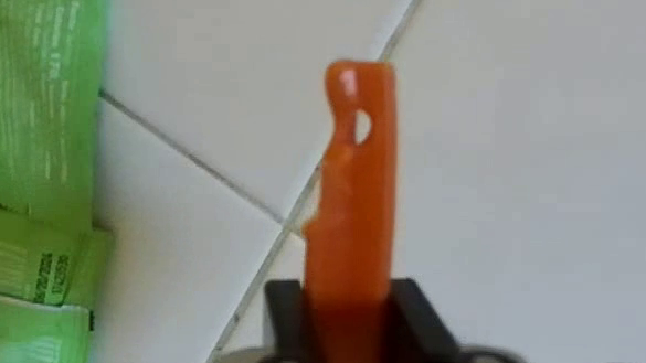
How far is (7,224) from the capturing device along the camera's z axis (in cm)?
29.3

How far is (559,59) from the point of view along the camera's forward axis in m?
0.229

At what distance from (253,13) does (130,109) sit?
5.9cm

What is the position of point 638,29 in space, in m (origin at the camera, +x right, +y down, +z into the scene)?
(0.078, -0.038, 0.221)

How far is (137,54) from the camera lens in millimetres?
279

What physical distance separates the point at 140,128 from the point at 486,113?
11.9cm

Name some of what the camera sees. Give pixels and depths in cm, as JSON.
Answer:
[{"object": "counter", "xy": [592, 109], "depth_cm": 22.8}, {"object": "spatula", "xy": [355, 231], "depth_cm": 15.9}, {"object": "larger green packet", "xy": [2, 74], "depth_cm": 27.7}]

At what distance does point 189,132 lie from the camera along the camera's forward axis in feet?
0.910

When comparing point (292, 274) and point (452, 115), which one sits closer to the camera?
point (452, 115)

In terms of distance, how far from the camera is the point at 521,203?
23.9 cm

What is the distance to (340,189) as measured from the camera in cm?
15.9

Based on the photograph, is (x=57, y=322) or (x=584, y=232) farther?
(x=57, y=322)

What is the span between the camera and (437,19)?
0.239m

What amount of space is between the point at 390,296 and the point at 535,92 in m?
0.094

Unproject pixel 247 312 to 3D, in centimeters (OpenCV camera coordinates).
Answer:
(-2.7, 4.6, 28.2)

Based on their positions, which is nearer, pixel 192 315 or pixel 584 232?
pixel 584 232

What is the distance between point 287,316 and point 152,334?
0.545 feet

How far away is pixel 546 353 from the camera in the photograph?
0.800 ft
